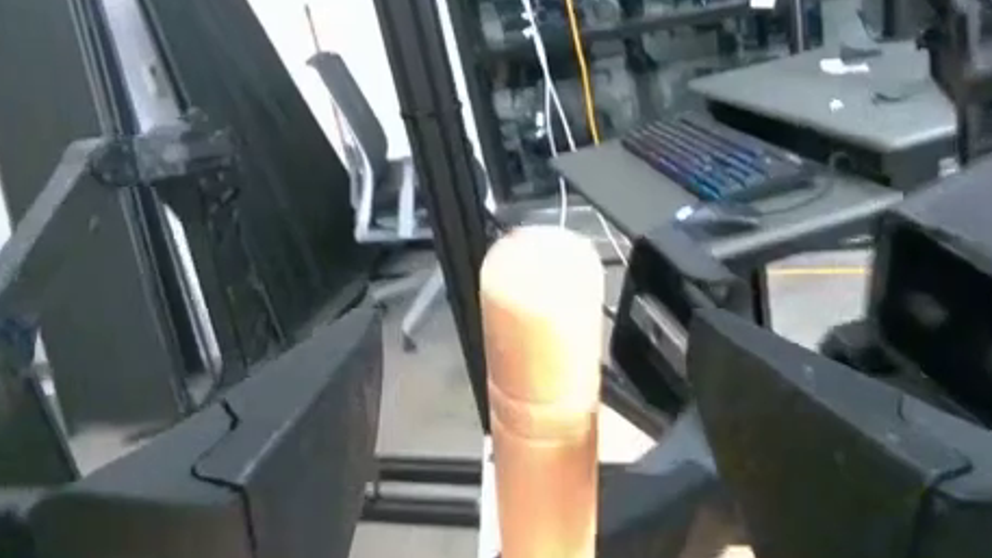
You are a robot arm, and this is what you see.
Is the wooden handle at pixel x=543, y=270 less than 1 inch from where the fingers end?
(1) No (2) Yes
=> (2) Yes
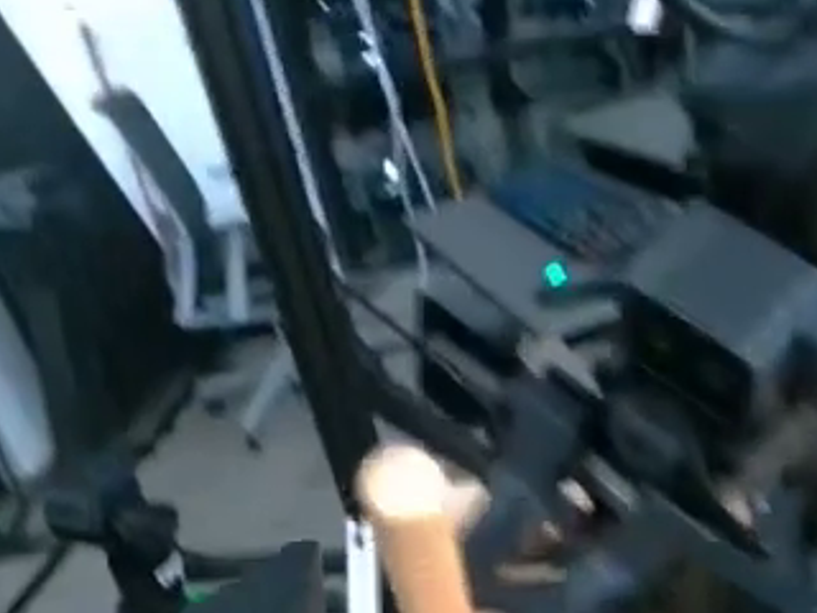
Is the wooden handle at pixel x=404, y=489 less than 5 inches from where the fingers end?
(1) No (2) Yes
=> (2) Yes
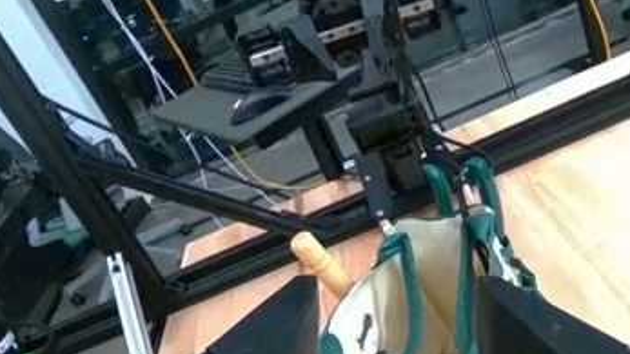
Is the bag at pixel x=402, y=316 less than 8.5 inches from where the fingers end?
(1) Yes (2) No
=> (2) No
